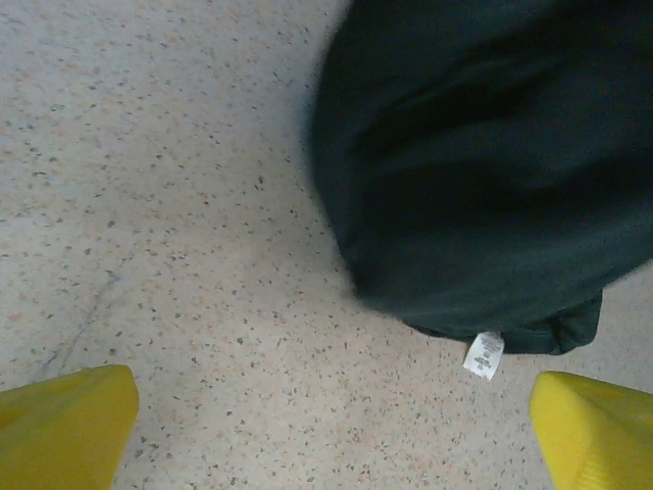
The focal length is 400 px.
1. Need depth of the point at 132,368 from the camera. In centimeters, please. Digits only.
20.3
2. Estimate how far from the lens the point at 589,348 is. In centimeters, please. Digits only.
40.4
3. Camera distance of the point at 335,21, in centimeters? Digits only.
33.6
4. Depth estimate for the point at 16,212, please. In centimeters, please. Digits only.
19.5
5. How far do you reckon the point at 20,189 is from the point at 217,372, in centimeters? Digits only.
13.8
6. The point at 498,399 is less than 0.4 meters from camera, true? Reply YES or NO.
YES
